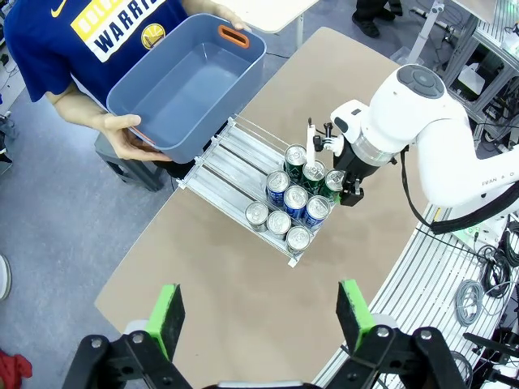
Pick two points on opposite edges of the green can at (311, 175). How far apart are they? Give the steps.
Physical size: about 4.7 cm
Edges: (303, 173), (324, 179)
Apparent size = sqrt((324 - 303)^2 + (179 - 173)^2) = 22 px
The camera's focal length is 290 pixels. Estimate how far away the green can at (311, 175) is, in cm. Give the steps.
Distance from the camera = focal length * physical size / apparent size = 290 * 4.7 / 22 = 62.0 cm
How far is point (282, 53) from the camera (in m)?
2.006
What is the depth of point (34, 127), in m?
2.005
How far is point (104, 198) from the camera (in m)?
1.766
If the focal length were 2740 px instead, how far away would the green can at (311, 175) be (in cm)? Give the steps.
Distance from the camera = focal length * physical size / apparent size = 2740 * 4.7 / 22 = 585.4 cm
